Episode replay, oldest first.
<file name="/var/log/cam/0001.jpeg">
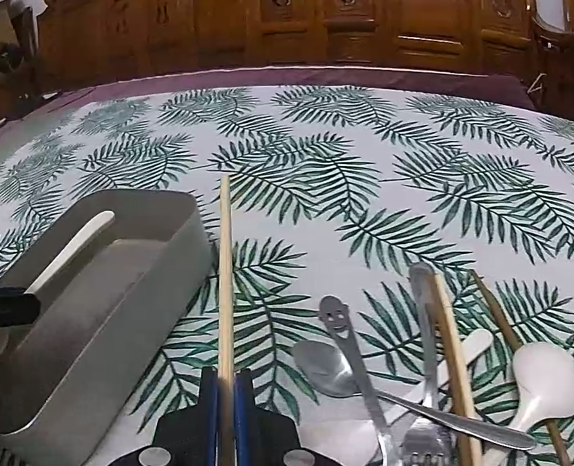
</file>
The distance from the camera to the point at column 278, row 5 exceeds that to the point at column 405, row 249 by eight hundred eighty-six millimetres.
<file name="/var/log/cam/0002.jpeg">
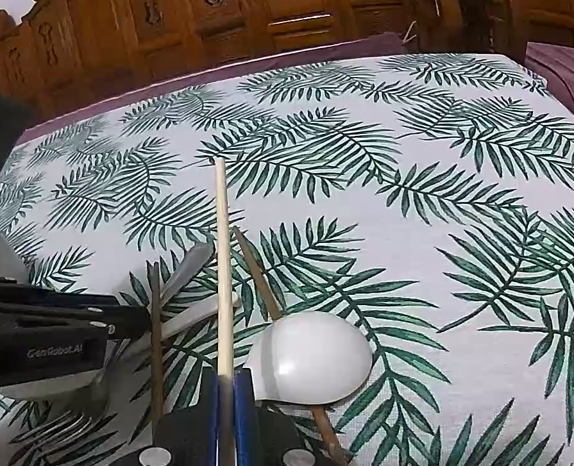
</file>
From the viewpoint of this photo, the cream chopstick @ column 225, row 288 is one hundred forty-seven millimetres away.
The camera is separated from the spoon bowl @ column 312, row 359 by one hundred sixty-six millimetres.
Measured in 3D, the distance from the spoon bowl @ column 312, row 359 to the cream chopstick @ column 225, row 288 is fifty-two millimetres.
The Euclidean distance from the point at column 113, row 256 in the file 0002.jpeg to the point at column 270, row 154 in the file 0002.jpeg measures one hundred sixty-eight millimetres.
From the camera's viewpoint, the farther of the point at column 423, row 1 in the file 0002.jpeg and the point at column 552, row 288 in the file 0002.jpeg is the point at column 423, row 1 in the file 0002.jpeg.
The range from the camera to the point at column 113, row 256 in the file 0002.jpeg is two hundred ninety-two millimetres.
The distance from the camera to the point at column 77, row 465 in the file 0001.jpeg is one hundred sixty-six millimetres.
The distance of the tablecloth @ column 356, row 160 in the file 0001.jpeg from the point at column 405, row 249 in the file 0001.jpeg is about one hundred forty-eight millimetres.
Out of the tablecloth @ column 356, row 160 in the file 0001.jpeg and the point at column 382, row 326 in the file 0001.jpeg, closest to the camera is the point at column 382, row 326 in the file 0001.jpeg.
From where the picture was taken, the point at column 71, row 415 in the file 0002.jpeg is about one hundred eighty-one millimetres away.
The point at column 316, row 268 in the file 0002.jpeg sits two hundred thirty-seven millimetres from the camera.
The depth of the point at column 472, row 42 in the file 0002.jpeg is seven hundred eight millimetres.
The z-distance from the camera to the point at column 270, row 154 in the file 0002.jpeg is three hundred sixty-three millimetres.
